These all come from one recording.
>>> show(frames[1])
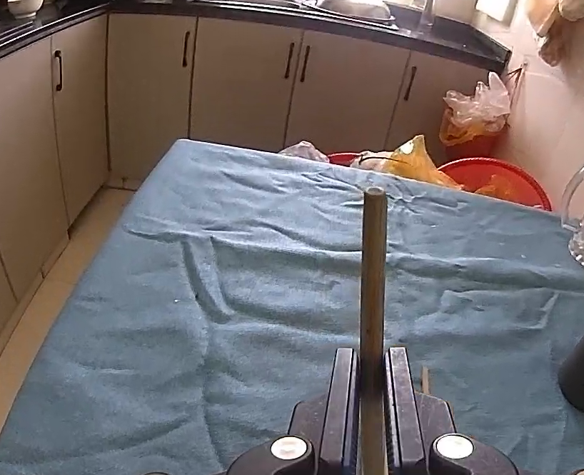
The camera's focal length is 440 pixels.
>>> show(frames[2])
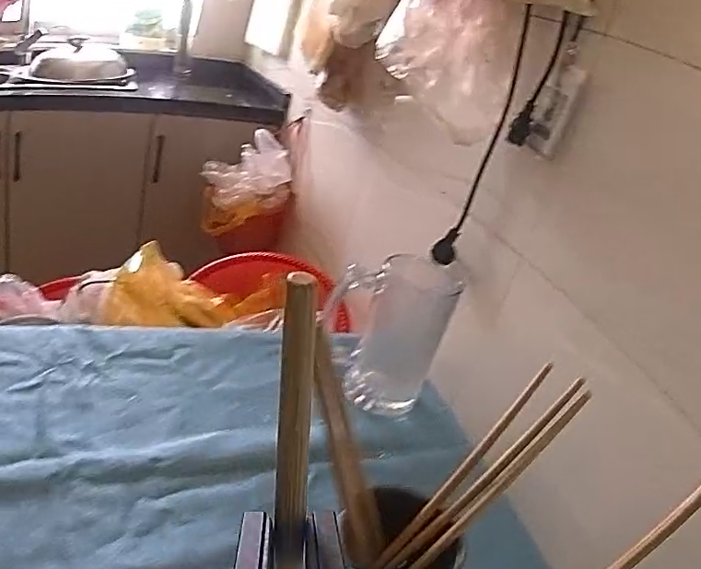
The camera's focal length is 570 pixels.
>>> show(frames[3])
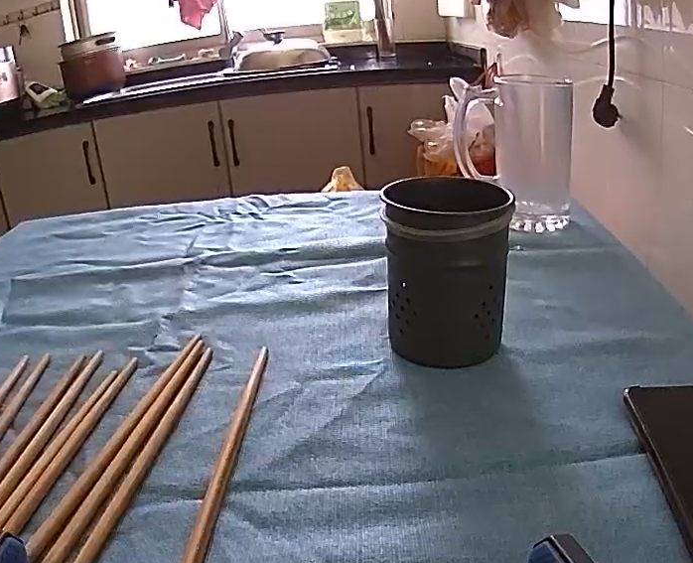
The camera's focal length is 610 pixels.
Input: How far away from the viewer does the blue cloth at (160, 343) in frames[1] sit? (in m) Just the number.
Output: 0.34
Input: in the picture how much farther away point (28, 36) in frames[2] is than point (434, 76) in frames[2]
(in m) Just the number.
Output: 0.67
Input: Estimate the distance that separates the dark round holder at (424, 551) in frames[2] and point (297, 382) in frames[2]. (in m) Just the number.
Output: 0.27
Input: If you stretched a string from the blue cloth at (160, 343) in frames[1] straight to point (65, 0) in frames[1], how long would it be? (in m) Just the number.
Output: 1.54
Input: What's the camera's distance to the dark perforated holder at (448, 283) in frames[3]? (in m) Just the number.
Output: 0.35
